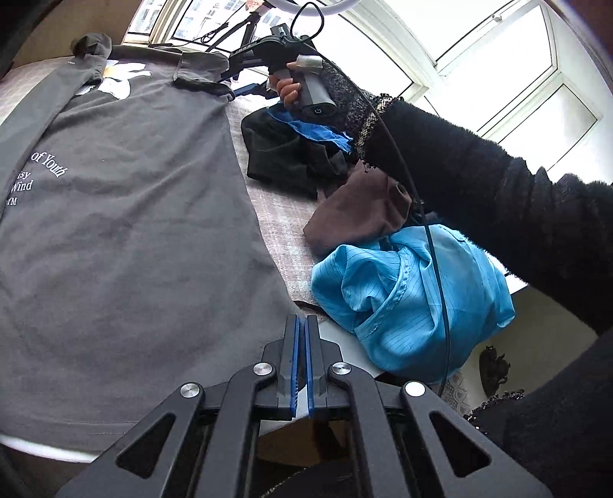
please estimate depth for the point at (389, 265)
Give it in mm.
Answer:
The point at (389, 265) sits about 176 mm away.
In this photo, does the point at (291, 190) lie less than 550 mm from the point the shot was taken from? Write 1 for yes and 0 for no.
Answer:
1
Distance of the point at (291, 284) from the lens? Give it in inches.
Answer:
About 7.9 in from the camera.
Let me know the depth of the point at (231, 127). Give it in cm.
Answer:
Looks like 27.9 cm.
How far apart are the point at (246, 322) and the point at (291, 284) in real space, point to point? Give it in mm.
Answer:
Estimated: 56 mm.
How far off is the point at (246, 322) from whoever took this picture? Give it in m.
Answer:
Approximately 0.160 m.
